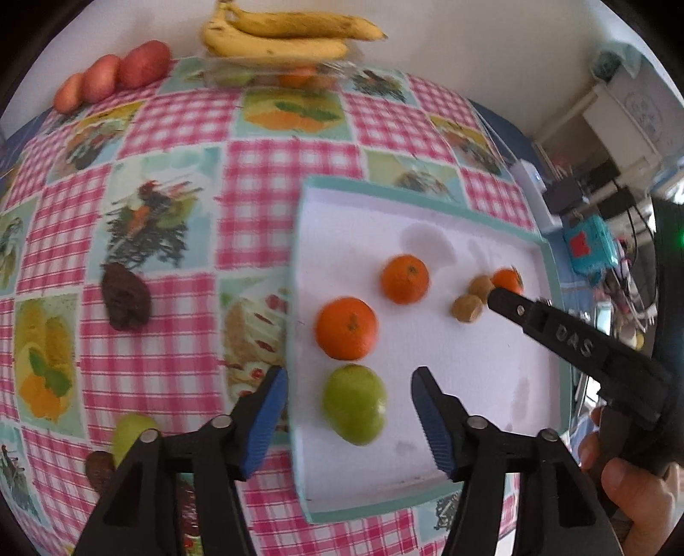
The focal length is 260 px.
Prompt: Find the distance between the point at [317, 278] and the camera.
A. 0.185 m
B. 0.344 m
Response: A

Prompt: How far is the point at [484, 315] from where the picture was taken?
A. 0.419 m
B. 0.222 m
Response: B

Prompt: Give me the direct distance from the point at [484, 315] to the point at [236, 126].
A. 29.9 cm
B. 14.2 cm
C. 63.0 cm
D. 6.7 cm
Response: A

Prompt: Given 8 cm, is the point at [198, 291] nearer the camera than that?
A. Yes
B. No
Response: B

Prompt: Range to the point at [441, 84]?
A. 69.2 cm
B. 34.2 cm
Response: B

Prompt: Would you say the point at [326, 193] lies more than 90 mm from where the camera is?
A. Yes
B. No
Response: A

